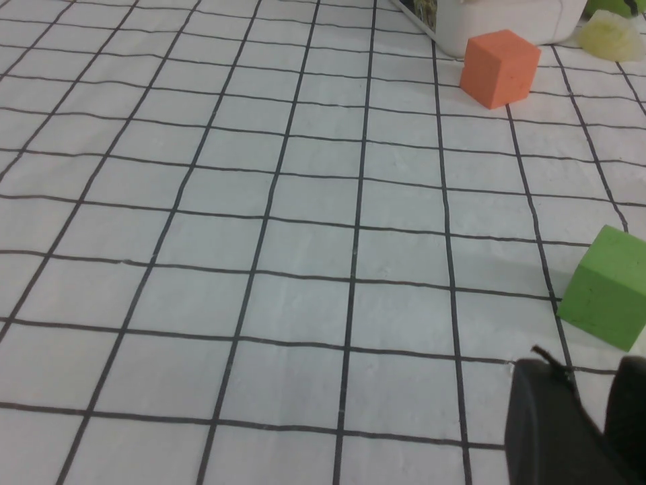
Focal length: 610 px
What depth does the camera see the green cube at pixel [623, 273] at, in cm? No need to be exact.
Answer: 26
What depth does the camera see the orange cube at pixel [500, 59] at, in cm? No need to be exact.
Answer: 39
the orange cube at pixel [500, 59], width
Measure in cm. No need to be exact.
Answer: 5
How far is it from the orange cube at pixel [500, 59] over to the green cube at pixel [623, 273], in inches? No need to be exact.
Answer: 7
